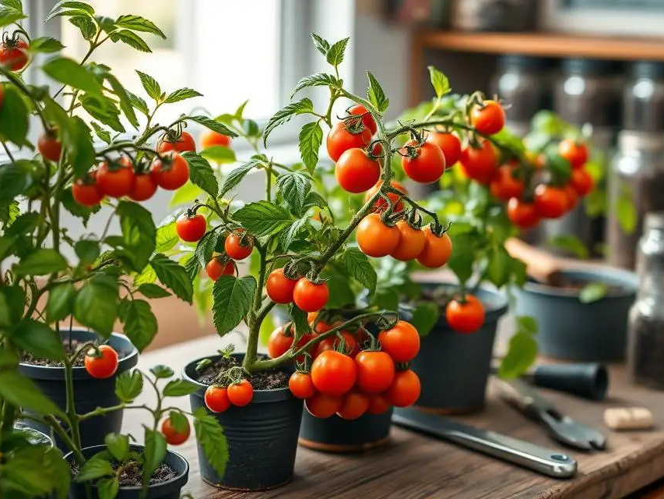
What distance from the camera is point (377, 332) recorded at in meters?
1.20

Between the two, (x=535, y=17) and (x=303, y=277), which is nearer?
(x=303, y=277)

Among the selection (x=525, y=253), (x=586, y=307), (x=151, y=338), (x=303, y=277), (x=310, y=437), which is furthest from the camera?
(x=525, y=253)

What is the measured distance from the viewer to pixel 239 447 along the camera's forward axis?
1046mm

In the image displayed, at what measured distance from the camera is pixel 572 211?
2.02m

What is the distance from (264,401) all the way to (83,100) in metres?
0.34

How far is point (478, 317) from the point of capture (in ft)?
4.05

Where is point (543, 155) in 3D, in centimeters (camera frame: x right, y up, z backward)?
(29, 13, -147)

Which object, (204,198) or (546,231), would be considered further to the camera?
(546,231)

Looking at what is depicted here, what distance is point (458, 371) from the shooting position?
51.3 inches

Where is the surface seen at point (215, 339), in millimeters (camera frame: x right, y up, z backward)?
(-175, -135, -1592)

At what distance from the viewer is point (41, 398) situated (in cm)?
73

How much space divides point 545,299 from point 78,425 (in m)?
0.84

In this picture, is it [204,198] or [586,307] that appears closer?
[204,198]

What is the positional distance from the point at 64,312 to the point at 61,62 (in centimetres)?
18

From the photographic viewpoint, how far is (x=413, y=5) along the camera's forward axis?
2.05 m

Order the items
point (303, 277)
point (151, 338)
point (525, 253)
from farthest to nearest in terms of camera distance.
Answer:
point (525, 253) → point (303, 277) → point (151, 338)

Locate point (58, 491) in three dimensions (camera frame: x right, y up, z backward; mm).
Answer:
(-209, -185, -809)

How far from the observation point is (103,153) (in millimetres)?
816

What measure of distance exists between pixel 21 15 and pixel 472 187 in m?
0.81

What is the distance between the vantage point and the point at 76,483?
92 cm

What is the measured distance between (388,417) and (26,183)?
570mm

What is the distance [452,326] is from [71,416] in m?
0.50
